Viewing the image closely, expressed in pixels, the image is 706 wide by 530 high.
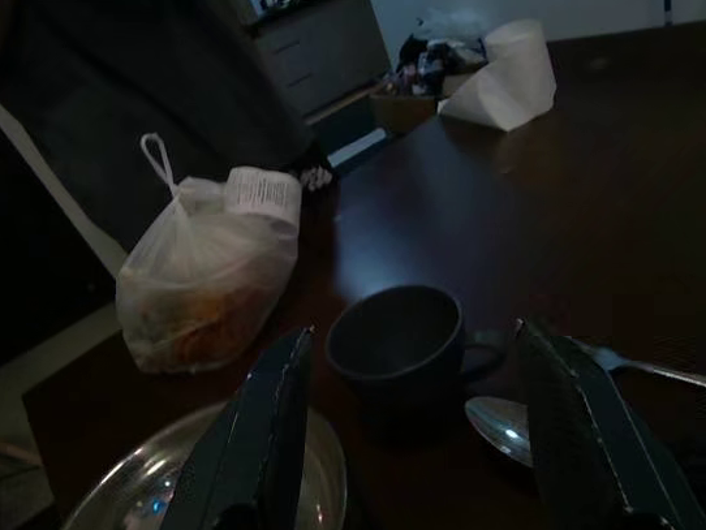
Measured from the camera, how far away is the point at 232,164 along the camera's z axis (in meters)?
0.69

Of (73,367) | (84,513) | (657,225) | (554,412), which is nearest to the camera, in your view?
(554,412)

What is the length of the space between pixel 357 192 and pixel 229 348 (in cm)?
33.3

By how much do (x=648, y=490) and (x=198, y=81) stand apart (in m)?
0.71

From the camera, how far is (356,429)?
0.38 meters

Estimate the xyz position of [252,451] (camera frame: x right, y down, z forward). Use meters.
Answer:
(-0.014, 0.026, 0.074)

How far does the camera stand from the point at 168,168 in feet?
1.83

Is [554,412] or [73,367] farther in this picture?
[73,367]

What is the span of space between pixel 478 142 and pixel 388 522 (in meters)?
0.57

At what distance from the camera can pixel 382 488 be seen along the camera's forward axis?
324mm

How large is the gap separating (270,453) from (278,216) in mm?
492

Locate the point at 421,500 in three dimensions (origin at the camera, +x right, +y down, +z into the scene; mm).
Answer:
(40, 136, 307)

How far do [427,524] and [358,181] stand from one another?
1.865ft

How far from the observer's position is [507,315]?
418 mm

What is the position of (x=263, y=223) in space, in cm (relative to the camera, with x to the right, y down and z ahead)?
(-8.9, -4.2, 54.8)

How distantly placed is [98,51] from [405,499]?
60.8 centimetres

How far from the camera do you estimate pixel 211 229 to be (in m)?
0.54

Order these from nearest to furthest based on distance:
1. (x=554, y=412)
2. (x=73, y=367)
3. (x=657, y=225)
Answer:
(x=554, y=412), (x=657, y=225), (x=73, y=367)

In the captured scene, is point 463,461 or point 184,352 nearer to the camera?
point 463,461

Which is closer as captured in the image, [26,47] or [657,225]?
[657,225]

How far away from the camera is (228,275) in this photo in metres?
0.51

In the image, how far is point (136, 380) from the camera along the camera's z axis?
0.55 metres

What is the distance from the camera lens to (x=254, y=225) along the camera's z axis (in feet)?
1.78
